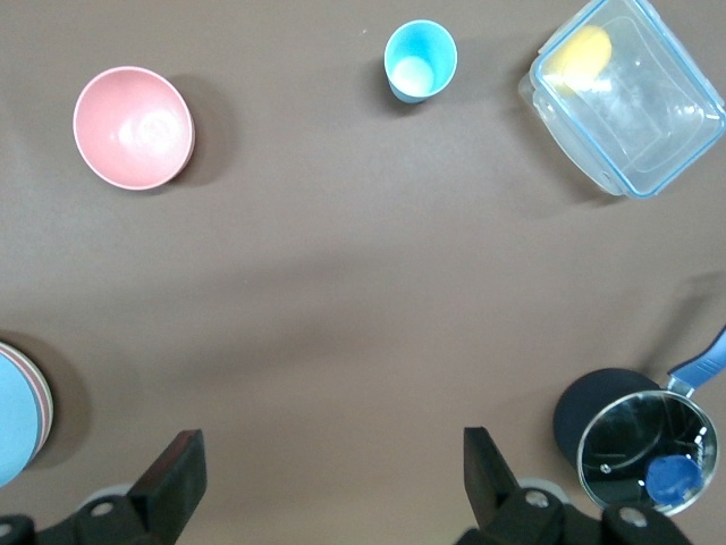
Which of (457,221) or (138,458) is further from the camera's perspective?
(138,458)

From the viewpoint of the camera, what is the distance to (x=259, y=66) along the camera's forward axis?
53.8cm

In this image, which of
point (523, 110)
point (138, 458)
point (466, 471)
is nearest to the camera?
point (466, 471)

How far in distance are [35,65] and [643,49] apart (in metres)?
0.716

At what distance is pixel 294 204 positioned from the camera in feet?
1.852

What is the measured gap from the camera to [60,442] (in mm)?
615

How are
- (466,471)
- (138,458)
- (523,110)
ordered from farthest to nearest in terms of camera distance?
(138,458), (523,110), (466,471)

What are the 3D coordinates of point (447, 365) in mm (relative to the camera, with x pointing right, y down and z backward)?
(111, 123, -595)

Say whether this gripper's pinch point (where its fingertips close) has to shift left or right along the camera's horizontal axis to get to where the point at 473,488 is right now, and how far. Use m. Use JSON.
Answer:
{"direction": "right", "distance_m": 0.044}

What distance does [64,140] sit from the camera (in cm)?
55.3

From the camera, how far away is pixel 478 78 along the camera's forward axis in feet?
1.768

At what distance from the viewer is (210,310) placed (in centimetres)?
58.6

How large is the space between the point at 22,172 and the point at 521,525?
2.267 ft

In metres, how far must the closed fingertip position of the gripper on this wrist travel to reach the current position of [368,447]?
0.486

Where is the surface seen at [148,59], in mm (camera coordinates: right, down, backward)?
(-269, -265, -538)

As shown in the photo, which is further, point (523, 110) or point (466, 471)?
point (523, 110)

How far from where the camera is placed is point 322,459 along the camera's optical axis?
2.021 feet

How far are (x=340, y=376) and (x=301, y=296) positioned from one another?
0.398 ft

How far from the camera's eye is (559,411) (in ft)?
1.940

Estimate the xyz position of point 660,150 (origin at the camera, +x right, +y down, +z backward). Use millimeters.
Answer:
(334, -140, -492)

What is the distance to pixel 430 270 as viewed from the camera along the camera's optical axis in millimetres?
577

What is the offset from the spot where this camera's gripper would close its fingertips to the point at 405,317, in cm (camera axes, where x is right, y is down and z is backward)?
(6.4, -0.3, -42.2)

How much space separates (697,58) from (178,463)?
27.10 inches

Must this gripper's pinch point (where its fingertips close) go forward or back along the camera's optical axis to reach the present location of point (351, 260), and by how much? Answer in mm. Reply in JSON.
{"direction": "forward", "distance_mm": 411}

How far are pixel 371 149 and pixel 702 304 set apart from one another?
19.12 inches
